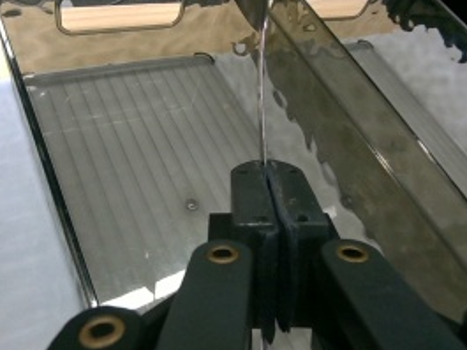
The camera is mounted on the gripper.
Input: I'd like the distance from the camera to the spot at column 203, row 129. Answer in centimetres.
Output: The spot at column 203, row 129 sits about 27.2cm away.
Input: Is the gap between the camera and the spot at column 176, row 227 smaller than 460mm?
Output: Yes.
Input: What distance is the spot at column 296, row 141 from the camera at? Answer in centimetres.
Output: It's about 25.1cm away.
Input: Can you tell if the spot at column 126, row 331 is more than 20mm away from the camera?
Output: Yes.
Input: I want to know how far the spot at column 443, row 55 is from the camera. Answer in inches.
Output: Maybe 13.4in.
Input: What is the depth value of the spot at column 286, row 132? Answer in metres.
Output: 0.259m from the camera.
